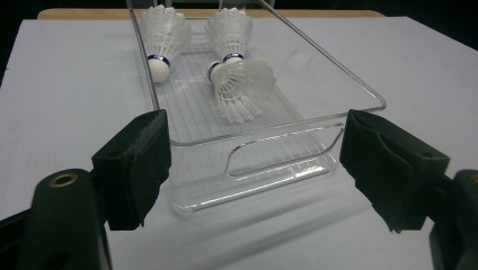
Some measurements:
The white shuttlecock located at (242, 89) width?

2.4 in

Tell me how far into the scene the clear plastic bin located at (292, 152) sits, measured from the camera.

9.1 in

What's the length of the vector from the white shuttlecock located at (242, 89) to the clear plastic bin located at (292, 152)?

3.3 in

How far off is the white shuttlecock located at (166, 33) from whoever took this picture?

10.5 in

